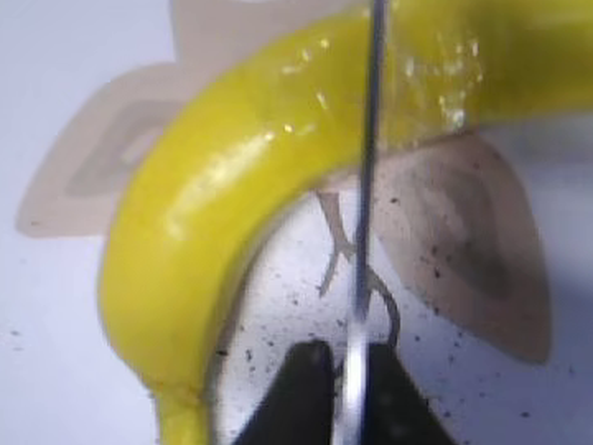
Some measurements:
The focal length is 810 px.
### Please compare pixel (x=22, y=152) and the banana near (x=452, y=66) and say which is nearer to the camera.
the banana near (x=452, y=66)

### Distance of pixel (x=81, y=65) from the lens?
about 21.7 cm

### I'm trying to figure out if pixel (x=404, y=254) or the blade near (x=374, y=66) is closer to the camera. Which?
the blade near (x=374, y=66)

### is pixel (x=154, y=437) nearer to camera compared to pixel (x=308, y=51)
True or false?
false

### What distance is pixel (x=183, y=398) from the camera at?
about 19.7 cm

